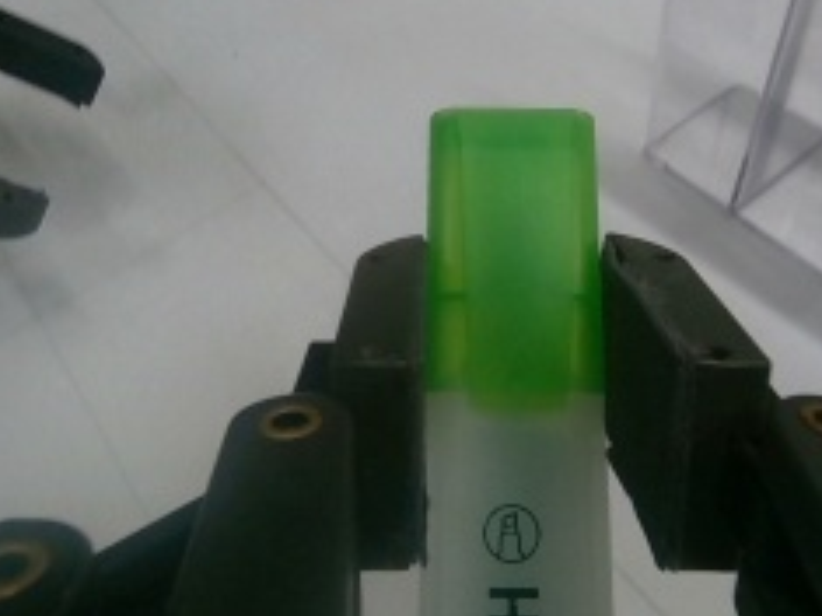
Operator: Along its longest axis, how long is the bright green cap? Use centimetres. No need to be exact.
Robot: 4cm.
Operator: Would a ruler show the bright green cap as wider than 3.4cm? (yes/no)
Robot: No.
